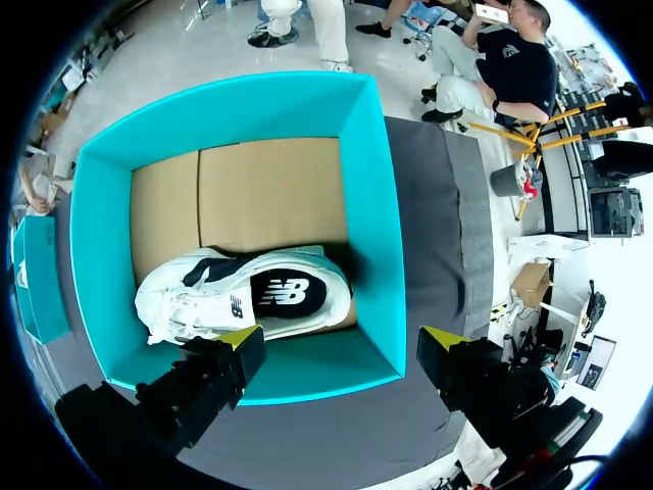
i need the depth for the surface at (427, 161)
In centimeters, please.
33 centimeters.
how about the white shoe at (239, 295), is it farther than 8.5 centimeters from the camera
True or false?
True.
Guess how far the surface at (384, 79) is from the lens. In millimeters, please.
1099 millimeters.
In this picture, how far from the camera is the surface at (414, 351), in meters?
0.34 meters.
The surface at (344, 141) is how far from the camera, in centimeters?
26 centimeters.
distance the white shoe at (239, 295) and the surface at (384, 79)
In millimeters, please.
1573 millimeters.
